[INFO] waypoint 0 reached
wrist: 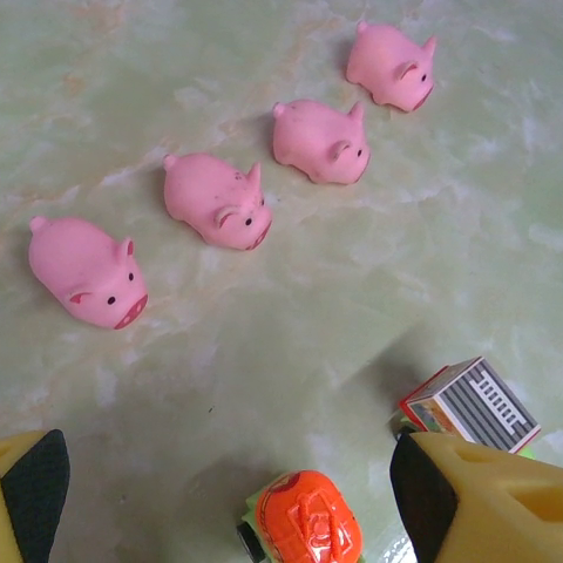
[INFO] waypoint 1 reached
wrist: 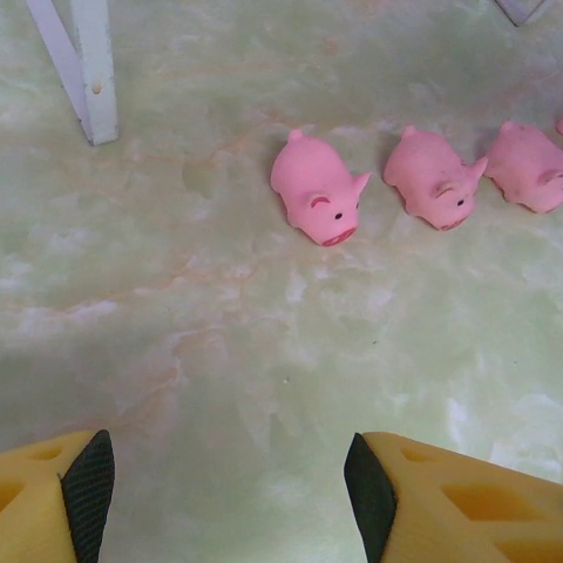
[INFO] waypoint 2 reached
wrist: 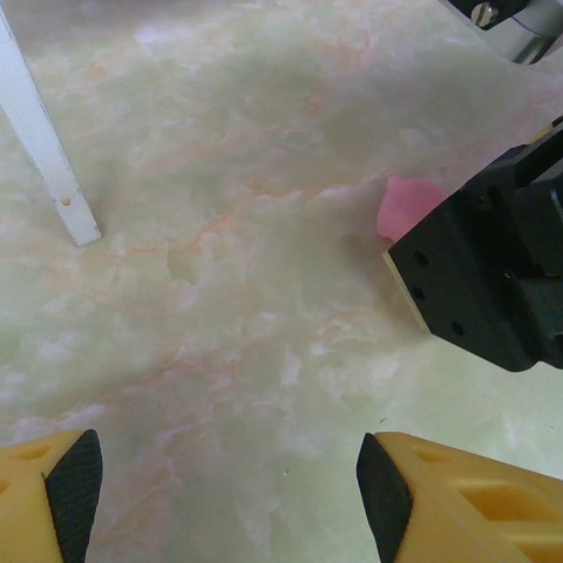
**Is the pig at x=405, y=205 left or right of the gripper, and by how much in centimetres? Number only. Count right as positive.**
7.4

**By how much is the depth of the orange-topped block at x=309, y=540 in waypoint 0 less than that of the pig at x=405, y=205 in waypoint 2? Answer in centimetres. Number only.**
7.0

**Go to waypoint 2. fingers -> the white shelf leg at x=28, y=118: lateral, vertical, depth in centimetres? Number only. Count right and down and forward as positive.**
[-6.3, -4.8, 7.7]

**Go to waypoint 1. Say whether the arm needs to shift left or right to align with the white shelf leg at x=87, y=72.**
left

